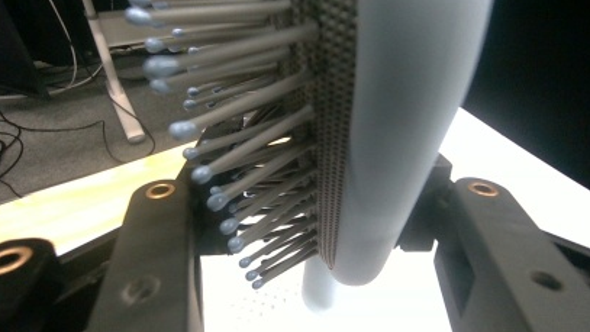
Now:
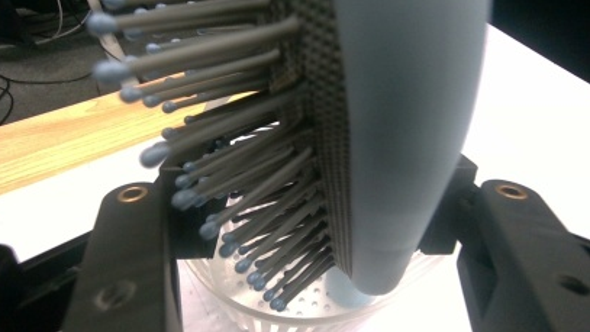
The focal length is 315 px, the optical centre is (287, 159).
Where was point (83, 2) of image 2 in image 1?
[95, 56]
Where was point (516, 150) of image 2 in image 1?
hidden
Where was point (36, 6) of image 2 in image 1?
[52, 59]
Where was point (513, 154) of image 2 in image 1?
hidden
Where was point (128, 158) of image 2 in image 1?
hidden
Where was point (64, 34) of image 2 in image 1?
[76, 84]
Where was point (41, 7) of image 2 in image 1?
[55, 61]
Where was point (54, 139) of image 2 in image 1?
[84, 204]
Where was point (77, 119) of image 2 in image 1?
[103, 185]
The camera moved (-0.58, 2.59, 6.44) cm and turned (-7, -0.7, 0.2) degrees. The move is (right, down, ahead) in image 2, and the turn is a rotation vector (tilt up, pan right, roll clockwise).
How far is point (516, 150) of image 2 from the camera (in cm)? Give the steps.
In image 1: hidden, so can't triangulate
Estimated depth ~ 30.4 cm
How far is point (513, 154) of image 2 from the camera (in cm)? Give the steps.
In image 1: hidden, so can't triangulate
Estimated depth ~ 30.0 cm
